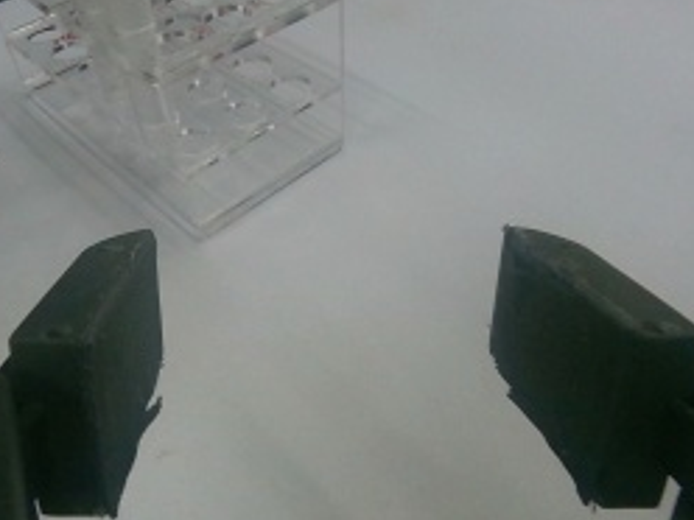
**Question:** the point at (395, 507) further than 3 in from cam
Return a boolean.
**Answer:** true

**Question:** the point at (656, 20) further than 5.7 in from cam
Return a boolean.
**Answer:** true

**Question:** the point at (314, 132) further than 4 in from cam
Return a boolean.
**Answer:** true

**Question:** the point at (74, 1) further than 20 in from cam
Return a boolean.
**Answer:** false

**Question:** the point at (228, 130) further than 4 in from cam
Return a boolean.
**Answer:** true

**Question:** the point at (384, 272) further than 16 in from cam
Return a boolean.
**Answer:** false

